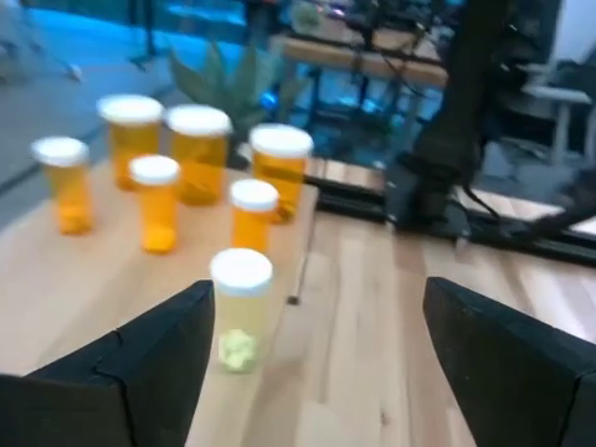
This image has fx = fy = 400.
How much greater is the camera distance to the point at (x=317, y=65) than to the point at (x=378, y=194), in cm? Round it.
108 centimeters
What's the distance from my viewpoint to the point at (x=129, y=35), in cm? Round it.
434 centimeters
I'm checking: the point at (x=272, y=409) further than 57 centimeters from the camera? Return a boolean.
False
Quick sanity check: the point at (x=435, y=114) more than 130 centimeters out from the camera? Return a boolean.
False
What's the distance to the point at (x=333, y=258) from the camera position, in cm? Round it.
53 centimeters
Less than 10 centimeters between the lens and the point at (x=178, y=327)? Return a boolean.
True
